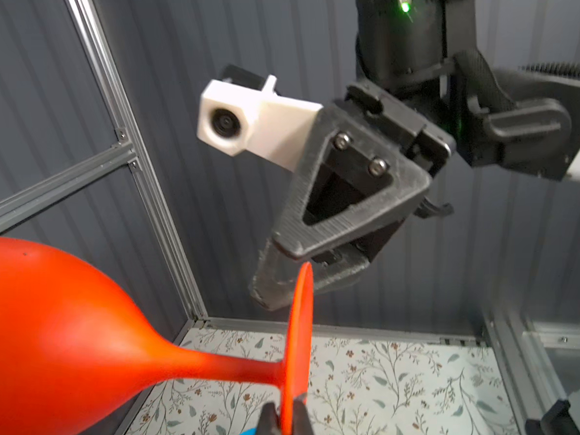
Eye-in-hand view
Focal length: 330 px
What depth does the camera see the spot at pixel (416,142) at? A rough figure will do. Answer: Approx. 18cm
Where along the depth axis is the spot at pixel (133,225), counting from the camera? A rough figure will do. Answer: Approx. 74cm
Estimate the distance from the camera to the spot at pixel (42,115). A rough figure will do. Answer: Approx. 55cm
